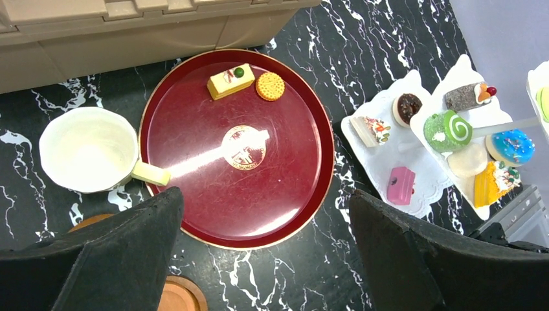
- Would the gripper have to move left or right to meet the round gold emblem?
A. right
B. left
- B.
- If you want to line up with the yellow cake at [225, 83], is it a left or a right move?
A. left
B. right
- A.
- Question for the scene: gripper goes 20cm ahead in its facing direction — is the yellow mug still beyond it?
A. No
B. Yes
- A.
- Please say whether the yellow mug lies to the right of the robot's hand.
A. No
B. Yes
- A.
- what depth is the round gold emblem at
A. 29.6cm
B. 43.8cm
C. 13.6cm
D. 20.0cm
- B.
